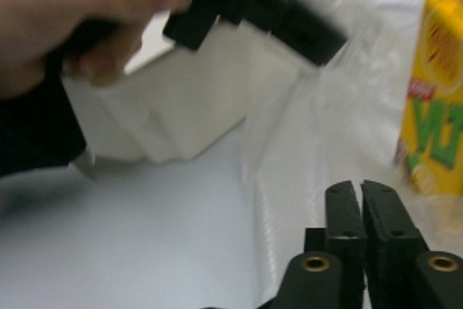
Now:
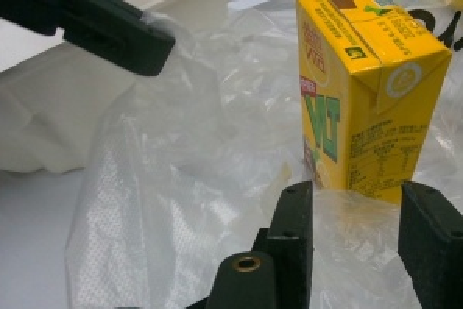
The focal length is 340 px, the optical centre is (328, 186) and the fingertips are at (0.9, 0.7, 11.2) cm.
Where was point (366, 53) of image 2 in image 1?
out of view
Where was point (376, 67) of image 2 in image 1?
out of view
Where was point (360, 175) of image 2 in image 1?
out of view
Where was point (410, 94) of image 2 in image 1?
out of view
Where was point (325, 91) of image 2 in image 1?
[449, 96]
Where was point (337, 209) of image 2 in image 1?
[443, 216]
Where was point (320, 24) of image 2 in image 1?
[461, 26]
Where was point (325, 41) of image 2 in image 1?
out of view
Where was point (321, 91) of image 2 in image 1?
[443, 96]
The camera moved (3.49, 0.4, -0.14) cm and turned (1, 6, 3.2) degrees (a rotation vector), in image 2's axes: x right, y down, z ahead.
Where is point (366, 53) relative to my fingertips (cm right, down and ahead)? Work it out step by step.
Match in image 1: out of view, so can't triangulate
Depth by eye ≈ 11.7 cm
Right of the camera = (x − centre x) × depth / focal length = (366 − 328) × 11.7 / 340 = 1.3 cm
Down from the camera = (y − centre y) × depth / focal length = (53 − 186) × 11.7 / 340 = -4.6 cm
Offset = (right, down, depth) − fingertips = (1.3, -4.6, 11.7) − (0.9, 0.7, 11.2) = (0.4, -5.3, 0.5) cm
Would the fingertips close on that exact spot? no
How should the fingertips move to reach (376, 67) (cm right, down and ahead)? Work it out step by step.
Match in image 1: out of view, so can't triangulate
Depth by eye ≈ 11.3 cm
Right of the camera = (x − centre x) × depth / focal length = (376 − 328) × 11.3 / 340 = 1.6 cm
Down from the camera = (y − centre y) × depth / focal length = (67 − 186) × 11.3 / 340 = -4.0 cm
Offset = (right, down, depth) − fingertips = (1.6, -4.0, 11.3) − (0.9, 0.7, 11.2) = (0.7, -4.7, 0.1) cm
Would the fingertips close on that exact spot? no
